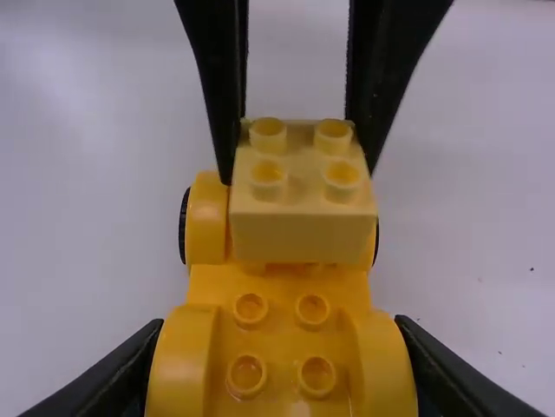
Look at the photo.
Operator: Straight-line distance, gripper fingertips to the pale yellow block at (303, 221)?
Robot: 3.8 centimetres
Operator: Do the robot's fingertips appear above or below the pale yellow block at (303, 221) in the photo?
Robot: below
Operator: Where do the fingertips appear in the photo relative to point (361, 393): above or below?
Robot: above
